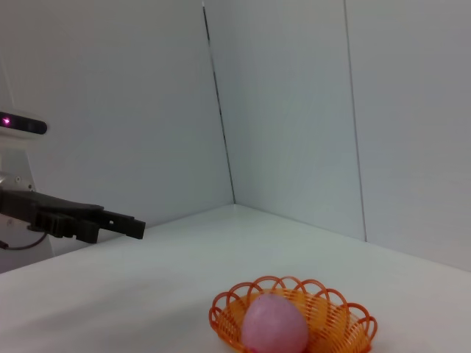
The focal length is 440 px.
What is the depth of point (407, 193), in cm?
59.7
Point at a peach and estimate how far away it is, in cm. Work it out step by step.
Position in the image: (274, 322)
Edges: (242, 323), (306, 323)
Apparent size = 306 − 242 = 64 px
Actual size ≈ 6.0 cm
Depth = focal length × actual size ÷ apparent size = 440 × 6.0 ÷ 64 = 41.2 cm
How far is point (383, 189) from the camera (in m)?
0.630
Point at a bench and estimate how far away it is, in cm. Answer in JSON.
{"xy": [185, 273], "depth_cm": 67.5}
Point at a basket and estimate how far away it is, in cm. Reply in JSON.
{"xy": [346, 323], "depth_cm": 42.8}
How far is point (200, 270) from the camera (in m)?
0.676
